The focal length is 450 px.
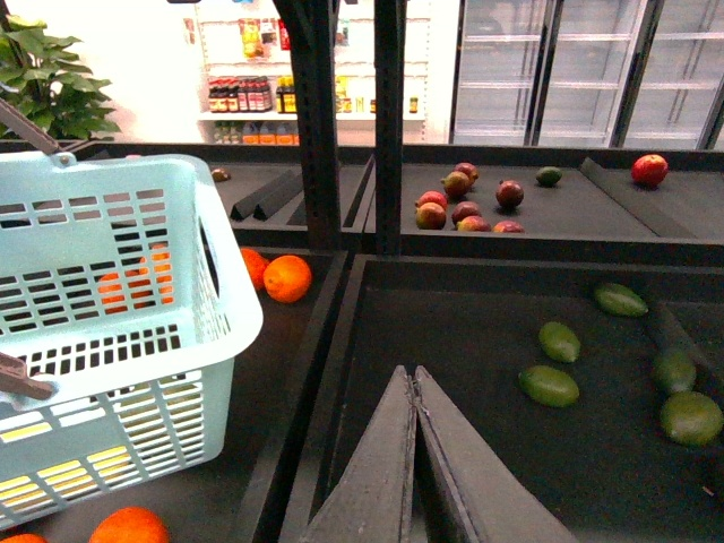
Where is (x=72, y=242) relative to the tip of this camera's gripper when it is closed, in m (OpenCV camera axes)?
(-0.295, -0.057, 0.342)

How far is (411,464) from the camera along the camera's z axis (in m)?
0.071

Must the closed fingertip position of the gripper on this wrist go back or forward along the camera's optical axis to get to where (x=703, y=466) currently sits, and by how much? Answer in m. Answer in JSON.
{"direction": "back", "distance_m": 0.035}

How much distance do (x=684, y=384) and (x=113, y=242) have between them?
0.797 metres

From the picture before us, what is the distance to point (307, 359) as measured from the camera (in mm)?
675

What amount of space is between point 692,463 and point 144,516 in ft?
0.282

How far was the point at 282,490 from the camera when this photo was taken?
1.680ft

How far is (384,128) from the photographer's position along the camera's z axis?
2.662ft

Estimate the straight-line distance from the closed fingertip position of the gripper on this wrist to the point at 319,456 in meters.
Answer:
0.470

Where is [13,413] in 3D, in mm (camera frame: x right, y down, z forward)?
(-174, 68, 222)

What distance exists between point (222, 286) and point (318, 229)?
2.091 ft

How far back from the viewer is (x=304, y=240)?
1.013 meters

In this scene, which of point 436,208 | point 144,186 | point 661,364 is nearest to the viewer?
point 144,186

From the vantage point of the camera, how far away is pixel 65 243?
17.34 inches

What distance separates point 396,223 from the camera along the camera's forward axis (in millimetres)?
929

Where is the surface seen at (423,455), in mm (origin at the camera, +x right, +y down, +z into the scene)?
(11, 31, 79)

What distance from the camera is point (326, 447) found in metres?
0.547

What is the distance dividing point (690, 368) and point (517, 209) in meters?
0.686

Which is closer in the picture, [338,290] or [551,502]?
[551,502]

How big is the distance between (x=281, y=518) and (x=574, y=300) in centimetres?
69.2

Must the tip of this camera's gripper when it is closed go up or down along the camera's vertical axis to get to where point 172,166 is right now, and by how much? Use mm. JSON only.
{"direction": "up", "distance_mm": 130}

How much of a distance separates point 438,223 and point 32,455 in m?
1.019

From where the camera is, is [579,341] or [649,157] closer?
[579,341]

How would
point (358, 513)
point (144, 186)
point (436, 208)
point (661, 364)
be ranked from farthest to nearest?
point (436, 208) → point (661, 364) → point (144, 186) → point (358, 513)

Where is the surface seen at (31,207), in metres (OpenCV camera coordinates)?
(-0.310, -0.065, 0.416)

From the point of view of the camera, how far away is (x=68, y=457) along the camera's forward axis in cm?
28.1

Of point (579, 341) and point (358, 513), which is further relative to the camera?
point (579, 341)
